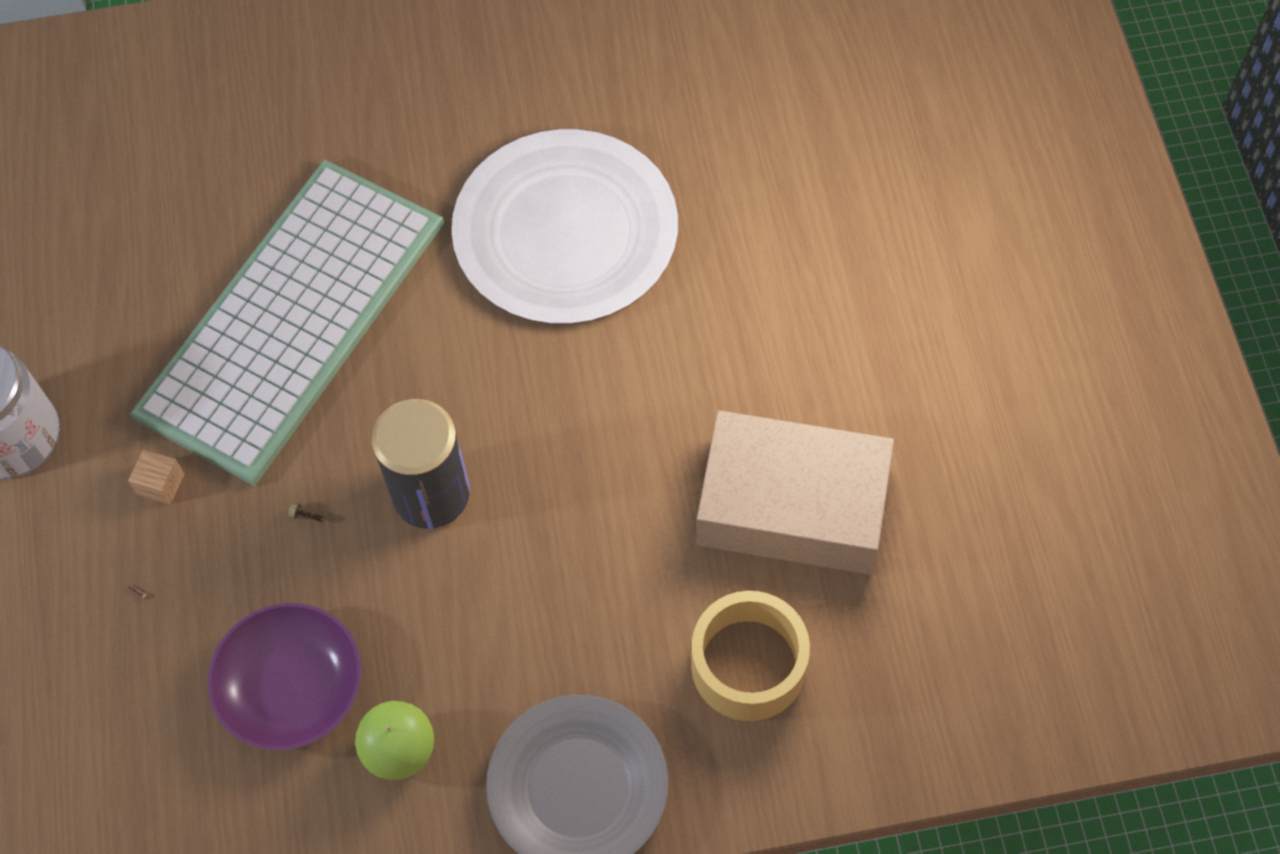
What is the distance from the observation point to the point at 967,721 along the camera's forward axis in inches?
57.63

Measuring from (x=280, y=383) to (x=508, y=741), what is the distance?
0.381 metres

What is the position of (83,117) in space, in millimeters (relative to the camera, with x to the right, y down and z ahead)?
(-527, -293, 1733)

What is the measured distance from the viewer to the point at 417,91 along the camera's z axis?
1.738 metres

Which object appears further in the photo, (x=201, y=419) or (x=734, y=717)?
(x=201, y=419)

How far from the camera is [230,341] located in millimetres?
1606

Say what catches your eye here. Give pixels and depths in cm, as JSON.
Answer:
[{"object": "bolt", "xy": [298, 511], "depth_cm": 154.3}, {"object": "plate", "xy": [577, 779], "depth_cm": 144.6}]

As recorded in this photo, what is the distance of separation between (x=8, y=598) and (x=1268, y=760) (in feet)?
3.405

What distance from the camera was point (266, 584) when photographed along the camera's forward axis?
1.526 meters

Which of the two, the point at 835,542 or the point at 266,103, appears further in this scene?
the point at 266,103

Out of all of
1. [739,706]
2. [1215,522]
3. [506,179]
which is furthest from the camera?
[506,179]

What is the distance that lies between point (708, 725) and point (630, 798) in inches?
3.42

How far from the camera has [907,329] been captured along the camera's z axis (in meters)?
1.618

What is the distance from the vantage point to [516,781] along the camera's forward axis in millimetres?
1441

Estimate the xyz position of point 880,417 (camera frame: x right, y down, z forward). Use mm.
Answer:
(208, -8, 1581)

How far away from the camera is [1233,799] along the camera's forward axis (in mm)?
2223

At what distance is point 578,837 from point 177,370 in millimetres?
539

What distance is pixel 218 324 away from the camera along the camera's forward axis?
1.614 m
